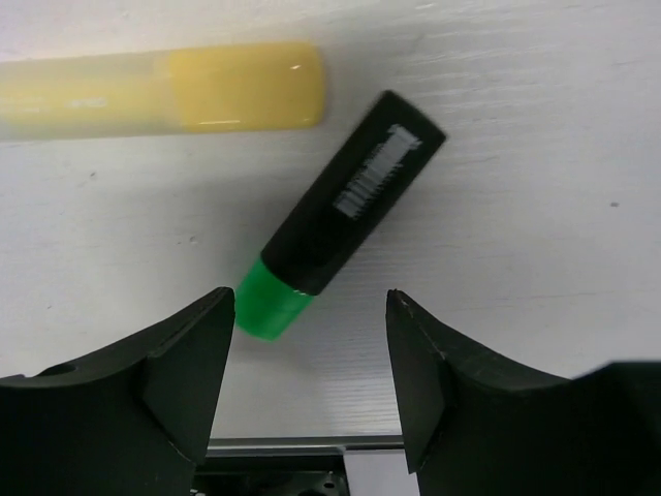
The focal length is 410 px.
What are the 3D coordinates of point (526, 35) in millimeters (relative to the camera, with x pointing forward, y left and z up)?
(114, -58, 62)

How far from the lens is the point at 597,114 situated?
12.4 centimetres

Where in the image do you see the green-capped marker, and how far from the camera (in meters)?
(346,202), 0.134 meters

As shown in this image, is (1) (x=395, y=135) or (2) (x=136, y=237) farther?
(2) (x=136, y=237)

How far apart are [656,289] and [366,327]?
11.6 cm

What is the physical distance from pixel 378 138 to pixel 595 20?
0.067 m

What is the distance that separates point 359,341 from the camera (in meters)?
0.184

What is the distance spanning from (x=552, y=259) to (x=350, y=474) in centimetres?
17.0

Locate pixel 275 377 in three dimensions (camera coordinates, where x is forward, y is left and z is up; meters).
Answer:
(0.201, 0.024, -0.062)

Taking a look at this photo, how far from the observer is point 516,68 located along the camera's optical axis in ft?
0.391

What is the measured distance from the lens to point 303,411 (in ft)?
0.704

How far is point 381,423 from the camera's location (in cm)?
21.5

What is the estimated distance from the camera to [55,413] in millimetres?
53

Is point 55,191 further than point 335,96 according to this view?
Yes

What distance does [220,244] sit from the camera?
160 millimetres

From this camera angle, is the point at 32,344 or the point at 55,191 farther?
the point at 32,344

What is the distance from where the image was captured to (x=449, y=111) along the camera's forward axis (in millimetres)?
127

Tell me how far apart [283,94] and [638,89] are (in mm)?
106
